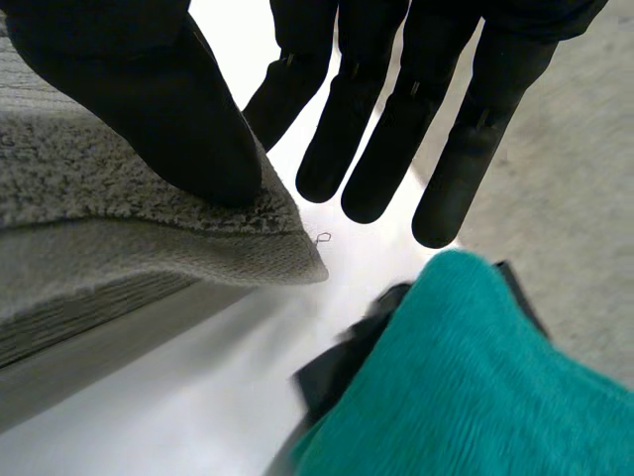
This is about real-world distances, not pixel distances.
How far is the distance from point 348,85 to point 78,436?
14.9cm

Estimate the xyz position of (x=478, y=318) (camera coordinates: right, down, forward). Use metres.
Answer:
(0.090, 0.046, 0.211)

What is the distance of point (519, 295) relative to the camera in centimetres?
33.9

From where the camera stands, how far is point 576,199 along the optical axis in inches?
19.41

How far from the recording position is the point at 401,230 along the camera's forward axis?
0.419 metres

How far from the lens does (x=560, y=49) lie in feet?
1.515

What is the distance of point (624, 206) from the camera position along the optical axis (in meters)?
0.471

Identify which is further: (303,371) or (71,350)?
(303,371)

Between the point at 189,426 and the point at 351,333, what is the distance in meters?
0.111

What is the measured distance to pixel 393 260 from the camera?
1.199 feet

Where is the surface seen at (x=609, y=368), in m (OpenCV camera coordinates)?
(0.401, 0.181, 0.523)

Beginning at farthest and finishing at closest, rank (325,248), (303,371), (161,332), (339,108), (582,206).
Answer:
(582,206) → (325,248) → (303,371) → (161,332) → (339,108)

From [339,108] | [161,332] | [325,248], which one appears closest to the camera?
[339,108]

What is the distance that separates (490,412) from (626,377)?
1.647 ft

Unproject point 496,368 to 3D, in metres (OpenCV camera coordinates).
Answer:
(0.090, 0.065, 0.190)

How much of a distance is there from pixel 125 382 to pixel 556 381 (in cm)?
23.0

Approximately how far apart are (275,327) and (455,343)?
0.305ft

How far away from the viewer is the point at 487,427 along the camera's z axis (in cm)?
16.1

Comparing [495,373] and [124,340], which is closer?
[124,340]

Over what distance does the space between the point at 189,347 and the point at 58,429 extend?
5.6 centimetres

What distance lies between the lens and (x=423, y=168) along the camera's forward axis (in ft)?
1.880

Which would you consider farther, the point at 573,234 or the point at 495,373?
the point at 573,234

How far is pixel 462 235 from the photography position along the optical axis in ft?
1.882
